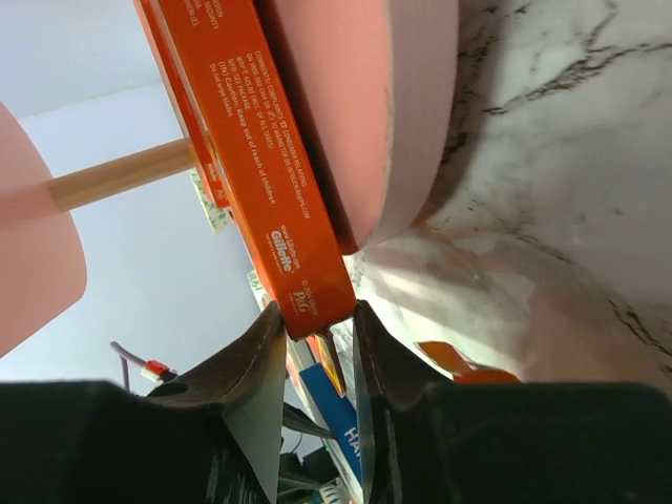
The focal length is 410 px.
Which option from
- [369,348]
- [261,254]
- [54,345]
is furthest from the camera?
[54,345]

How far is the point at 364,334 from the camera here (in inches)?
4.18

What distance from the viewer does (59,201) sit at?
36.0 cm

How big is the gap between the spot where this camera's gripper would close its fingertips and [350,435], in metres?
0.310

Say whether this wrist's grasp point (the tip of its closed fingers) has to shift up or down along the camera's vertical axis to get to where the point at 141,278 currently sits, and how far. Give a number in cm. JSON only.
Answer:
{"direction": "down", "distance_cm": 3.4}

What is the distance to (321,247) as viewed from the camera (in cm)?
12.6

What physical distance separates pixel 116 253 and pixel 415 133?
928 mm

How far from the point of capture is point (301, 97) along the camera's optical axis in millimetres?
122

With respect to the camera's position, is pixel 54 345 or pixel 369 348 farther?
pixel 54 345

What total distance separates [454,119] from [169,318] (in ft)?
3.074

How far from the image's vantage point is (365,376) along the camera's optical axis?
8.1 centimetres

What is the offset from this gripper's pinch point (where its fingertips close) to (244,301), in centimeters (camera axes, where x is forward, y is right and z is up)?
(83.5, -22.0, -9.4)

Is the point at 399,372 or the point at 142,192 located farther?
the point at 142,192

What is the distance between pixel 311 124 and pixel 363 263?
11.2cm

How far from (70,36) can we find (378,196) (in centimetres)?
61.2

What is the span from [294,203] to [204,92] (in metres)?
0.039

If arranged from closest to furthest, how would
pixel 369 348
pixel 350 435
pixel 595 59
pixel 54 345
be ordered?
pixel 595 59 < pixel 369 348 < pixel 350 435 < pixel 54 345

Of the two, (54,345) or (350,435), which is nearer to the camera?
(350,435)

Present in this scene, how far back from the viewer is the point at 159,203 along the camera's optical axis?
0.890m

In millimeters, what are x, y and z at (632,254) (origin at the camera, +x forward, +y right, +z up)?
(78, 56, 0)

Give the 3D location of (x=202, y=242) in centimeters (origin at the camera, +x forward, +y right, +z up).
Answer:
(93.2, -30.9, 2.8)

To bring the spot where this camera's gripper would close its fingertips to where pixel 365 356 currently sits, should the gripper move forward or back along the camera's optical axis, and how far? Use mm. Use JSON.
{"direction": "back", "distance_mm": 58}

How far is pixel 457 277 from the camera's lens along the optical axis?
14.1cm

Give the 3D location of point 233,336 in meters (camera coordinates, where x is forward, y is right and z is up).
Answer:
(0.987, -0.252, -0.197)

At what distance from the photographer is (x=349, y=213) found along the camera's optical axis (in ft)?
0.406

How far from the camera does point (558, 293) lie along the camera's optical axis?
100 mm

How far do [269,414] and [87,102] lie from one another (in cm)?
93.9
